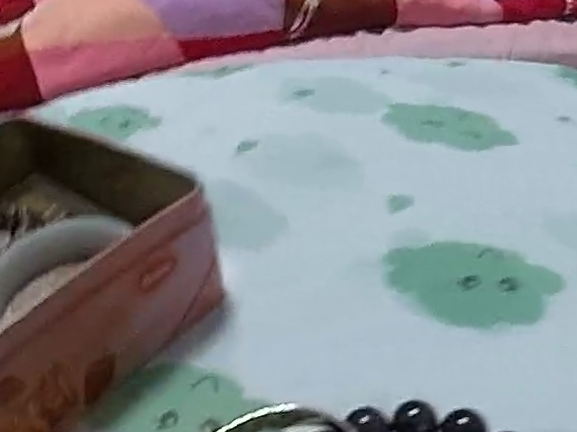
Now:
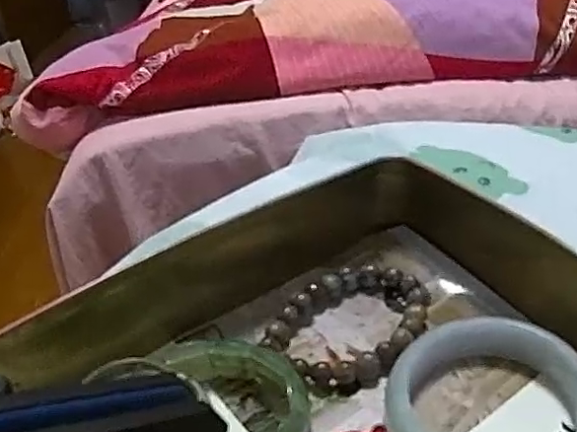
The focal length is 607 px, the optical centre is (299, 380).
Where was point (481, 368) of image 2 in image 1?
[73, 264]
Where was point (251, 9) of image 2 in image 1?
[19, 26]
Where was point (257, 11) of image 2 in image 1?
[23, 27]
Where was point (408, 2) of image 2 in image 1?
out of view
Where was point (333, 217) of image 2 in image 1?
out of view
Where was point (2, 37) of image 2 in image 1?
out of view
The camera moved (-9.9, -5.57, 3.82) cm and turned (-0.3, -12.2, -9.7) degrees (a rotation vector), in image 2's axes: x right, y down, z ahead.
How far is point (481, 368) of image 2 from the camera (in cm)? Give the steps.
In image 1: (73, 264)
Lens distortion: too large to triangulate
Depth by eye ≈ 21.1 cm
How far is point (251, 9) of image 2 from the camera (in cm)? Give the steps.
In image 1: (19, 26)
Lens distortion: too large to triangulate
Depth by eye ≈ 76.6 cm
